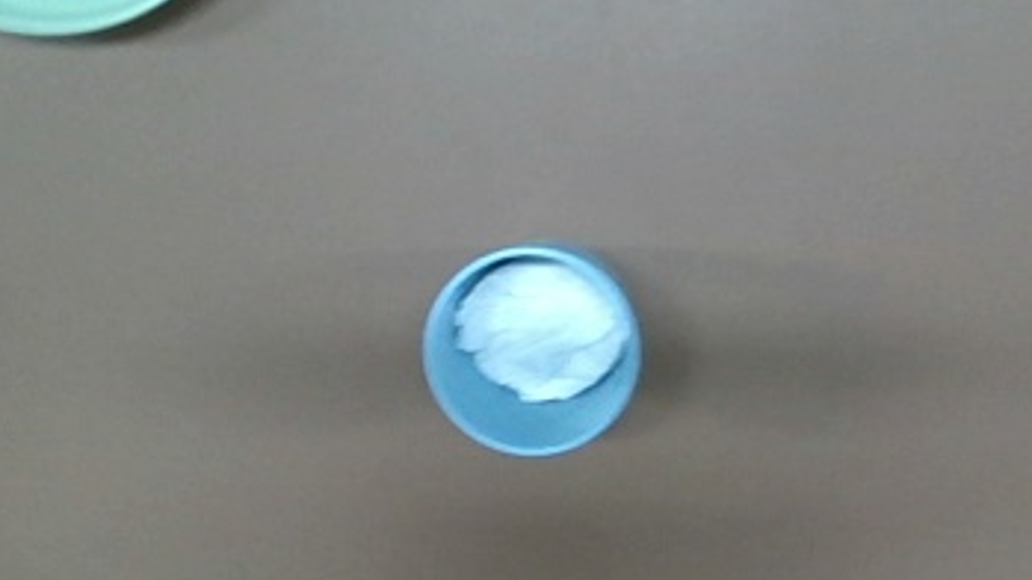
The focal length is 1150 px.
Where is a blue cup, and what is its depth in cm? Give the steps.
Position in the image: (527, 430)
Endpoints: (424, 349), (640, 349)
Span in the image = 640 − 424 = 216 px
Actual span ≈ 9.0 cm
Distance from the camera = focal length × actual span ÷ span in the image = 1150 × 9.0 ÷ 216 = 47.9 cm
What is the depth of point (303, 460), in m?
0.54
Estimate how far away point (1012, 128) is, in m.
0.50
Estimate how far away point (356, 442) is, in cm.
54.2
